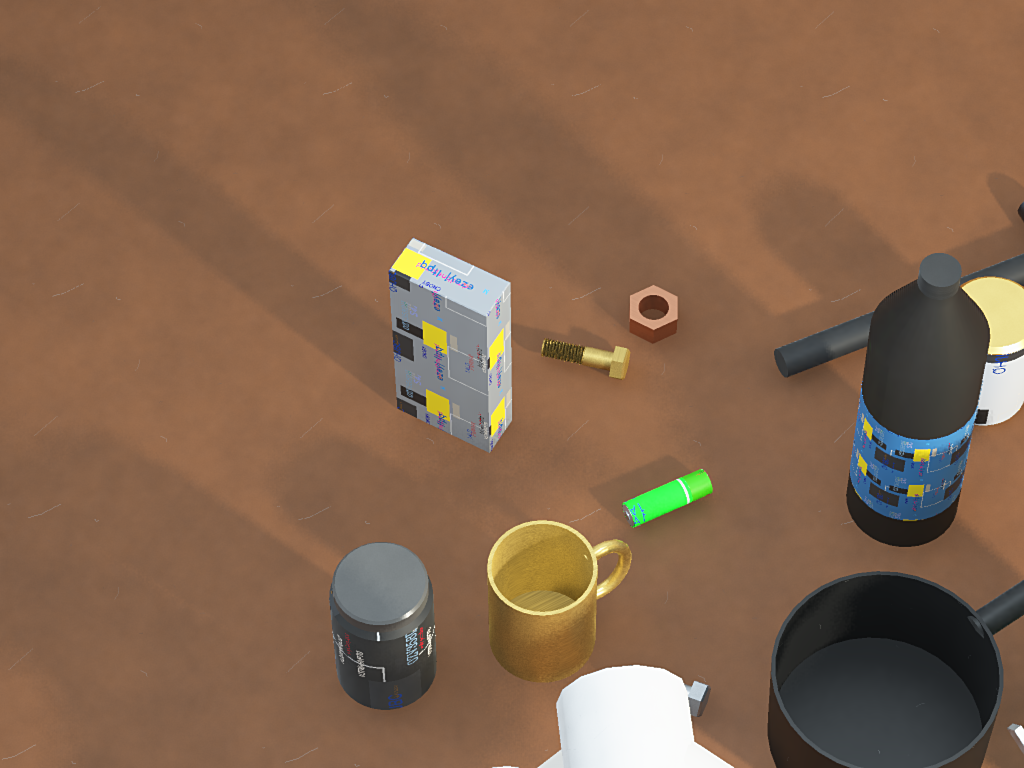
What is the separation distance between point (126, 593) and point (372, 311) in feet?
1.062

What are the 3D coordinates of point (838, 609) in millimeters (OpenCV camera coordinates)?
(246, 170, 2565)

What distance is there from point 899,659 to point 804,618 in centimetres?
10.2

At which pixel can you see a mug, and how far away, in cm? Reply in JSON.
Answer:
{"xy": [547, 598], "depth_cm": 263.0}

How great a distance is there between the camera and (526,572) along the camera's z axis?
2.607m

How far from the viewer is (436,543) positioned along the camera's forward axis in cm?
266.2

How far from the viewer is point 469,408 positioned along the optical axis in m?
2.670

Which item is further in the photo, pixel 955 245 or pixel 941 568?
pixel 955 245

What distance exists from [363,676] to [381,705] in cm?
4.2

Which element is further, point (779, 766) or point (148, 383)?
point (148, 383)

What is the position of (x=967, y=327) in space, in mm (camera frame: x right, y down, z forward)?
(329, -41, 2455)

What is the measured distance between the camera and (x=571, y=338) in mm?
2769

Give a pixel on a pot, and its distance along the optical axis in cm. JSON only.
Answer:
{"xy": [887, 675], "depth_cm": 259.0}

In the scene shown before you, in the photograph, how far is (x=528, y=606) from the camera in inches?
103.38

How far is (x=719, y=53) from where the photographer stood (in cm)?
293.3

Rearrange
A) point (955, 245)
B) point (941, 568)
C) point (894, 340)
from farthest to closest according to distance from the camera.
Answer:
point (955, 245) > point (941, 568) > point (894, 340)

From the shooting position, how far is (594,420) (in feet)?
8.940

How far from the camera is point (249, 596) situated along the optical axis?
8.652 ft

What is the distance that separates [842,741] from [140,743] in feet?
1.736
